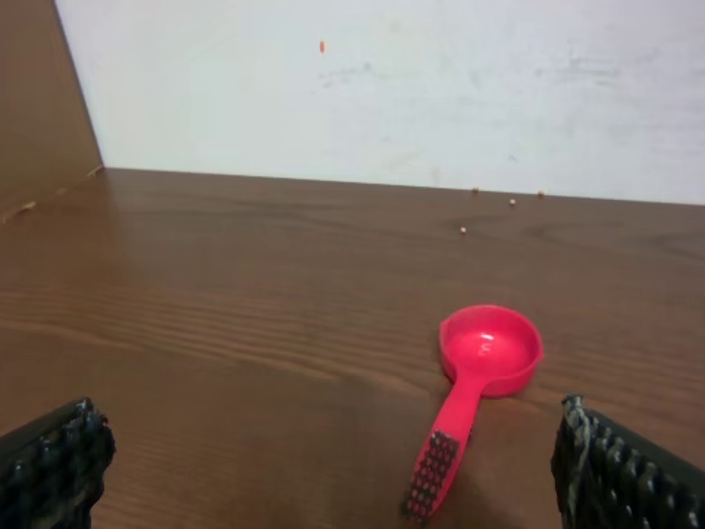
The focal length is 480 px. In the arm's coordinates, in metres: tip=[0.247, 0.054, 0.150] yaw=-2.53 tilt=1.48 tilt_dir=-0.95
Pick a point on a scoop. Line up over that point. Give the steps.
Scoop: at (464, 397)
Going straight down, the gripper lands: below the picture
Gap right in the picture: about 0.073 m
Gap up in the picture: about 0.142 m
Picture right, in the arm's axes = (cos(yaw), sin(yaw)) = (cos(-2.53), sin(-2.53)) = (-0.819, -0.574)
Picture up, in the arm's axes = (-sin(yaw), cos(yaw)) = (0.574, -0.819)
Move = gap right * picture right + gap up * picture up = 0.073 * (-0.819, -0.574) + 0.142 * (0.574, -0.819) = (0.022, -0.158) m
Target = tip + move = (0.247, 0.054) + (0.022, -0.158) = (0.269, -0.104) m
Length of the move = sqrt(0.022^2 + (-0.158)^2) = 0.160 m
Lined up before moving (within 0.02 m)? 0.160 >= 0.02, so no
